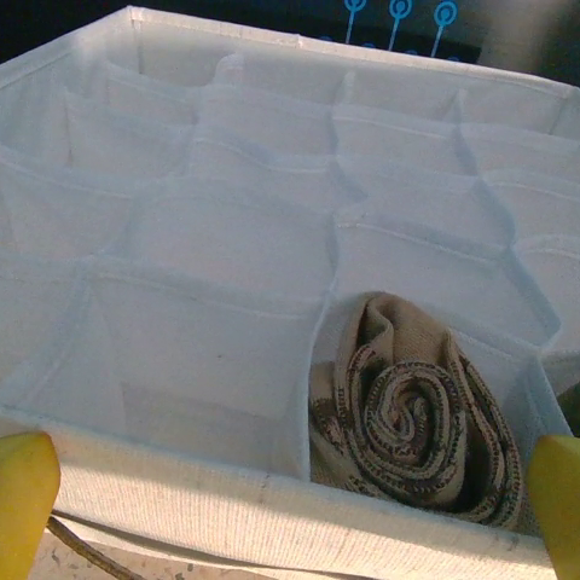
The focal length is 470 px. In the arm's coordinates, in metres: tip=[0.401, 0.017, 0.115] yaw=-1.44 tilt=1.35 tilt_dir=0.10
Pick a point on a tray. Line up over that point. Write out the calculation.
Tray: at (199, 514)
Going straight down, the gripper lands at: (289, 465)
Error right in the image ≈ -0.017 m
Error up in the image ≈ -0.004 m
Image right, in the arm's axes = (cos(yaw), sin(yaw)) = (cos(-1.44), sin(-1.44)) = (0.130, -0.991)
Image up, in the arm's axes = (-sin(yaw), cos(yaw)) = (0.991, 0.130)
Move = error right · image right + error up · image up = -0.017 · (0.130, -0.991) + (-0.004) · (0.991, 0.130) = (-0.006, 0.016) m
Target = tip + move = (0.401, 0.017) + (-0.006, 0.016) = (0.395, 0.033) m
Distance to move = √((-0.006)² + 0.016²) = 0.017 m
Already lined up (within 0.02 m)? 0.017 < 0.02, so yes
